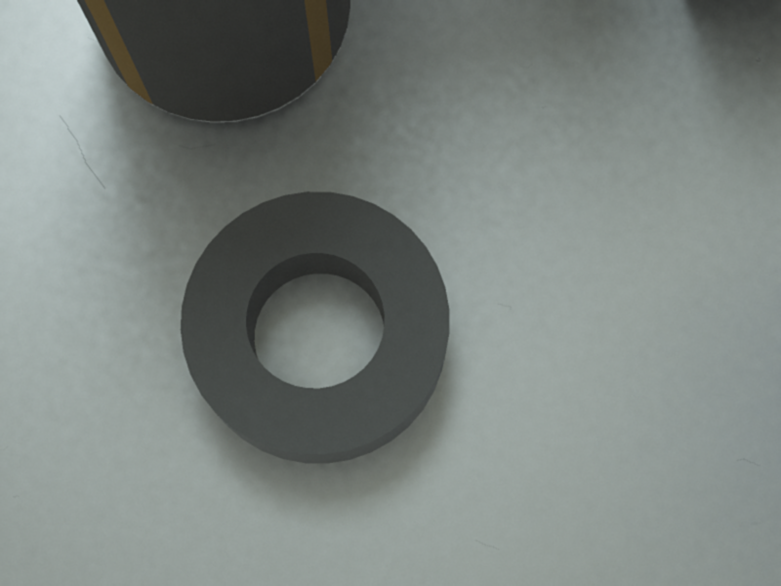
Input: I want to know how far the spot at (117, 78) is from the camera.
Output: around 32.4 centimetres
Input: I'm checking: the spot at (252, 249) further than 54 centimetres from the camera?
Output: no
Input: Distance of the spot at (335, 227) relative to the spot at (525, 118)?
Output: around 6.2 centimetres
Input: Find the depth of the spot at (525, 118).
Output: around 32.1 centimetres
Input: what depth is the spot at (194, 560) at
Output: around 29.4 centimetres
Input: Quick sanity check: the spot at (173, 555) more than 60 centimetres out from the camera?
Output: no
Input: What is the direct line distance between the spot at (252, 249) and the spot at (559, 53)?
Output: around 9.8 centimetres
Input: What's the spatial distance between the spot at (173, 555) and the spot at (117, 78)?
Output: around 12.2 centimetres
